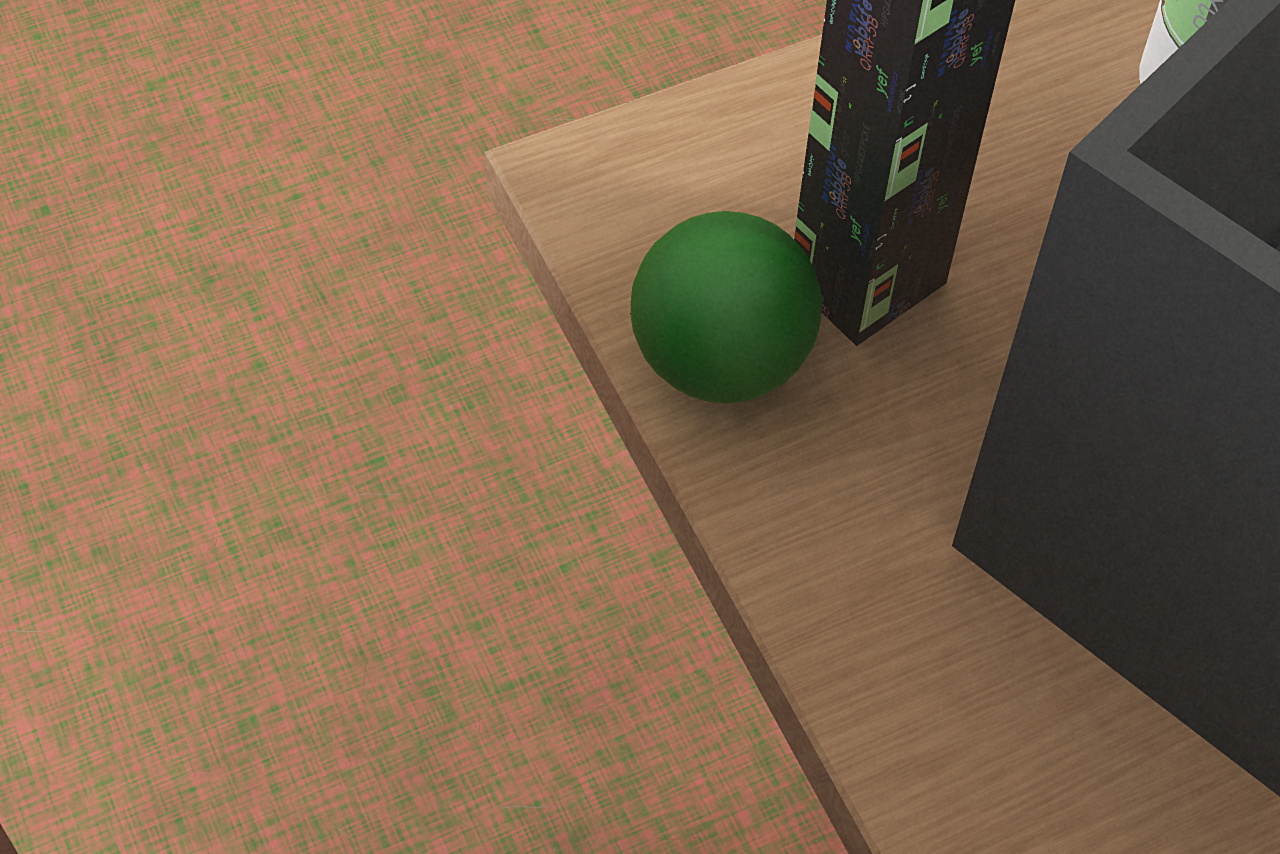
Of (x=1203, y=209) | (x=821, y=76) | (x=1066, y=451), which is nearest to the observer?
(x=1203, y=209)

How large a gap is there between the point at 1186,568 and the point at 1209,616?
0.066 feet

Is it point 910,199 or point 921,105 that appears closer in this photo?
point 921,105

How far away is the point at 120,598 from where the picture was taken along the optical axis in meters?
1.599

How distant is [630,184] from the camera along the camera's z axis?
2.825ft

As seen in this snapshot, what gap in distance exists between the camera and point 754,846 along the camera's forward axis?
1.509m

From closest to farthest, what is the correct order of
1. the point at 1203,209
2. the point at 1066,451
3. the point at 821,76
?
the point at 1203,209 → the point at 1066,451 → the point at 821,76

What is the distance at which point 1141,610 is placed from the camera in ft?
2.349

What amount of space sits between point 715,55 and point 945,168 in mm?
1153

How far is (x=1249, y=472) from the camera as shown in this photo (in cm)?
62.7

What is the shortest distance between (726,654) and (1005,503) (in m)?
0.866

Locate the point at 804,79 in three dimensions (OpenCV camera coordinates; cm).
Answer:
(6.7, -14.2, 89.2)

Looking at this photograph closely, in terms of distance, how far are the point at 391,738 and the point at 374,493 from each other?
0.202 metres

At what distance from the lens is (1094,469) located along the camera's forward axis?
2.238ft

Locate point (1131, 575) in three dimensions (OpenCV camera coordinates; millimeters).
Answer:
(159, 48, 707)

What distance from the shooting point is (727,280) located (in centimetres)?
75.5

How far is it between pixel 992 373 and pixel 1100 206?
0.224 meters

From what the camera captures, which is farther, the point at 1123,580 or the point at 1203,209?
the point at 1123,580

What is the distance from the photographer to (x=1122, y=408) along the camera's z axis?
651mm

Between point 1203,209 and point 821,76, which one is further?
point 821,76

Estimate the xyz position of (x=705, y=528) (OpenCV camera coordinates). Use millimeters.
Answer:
(23, 36, 779)

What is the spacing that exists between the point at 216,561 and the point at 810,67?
0.853m

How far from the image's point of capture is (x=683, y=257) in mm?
762
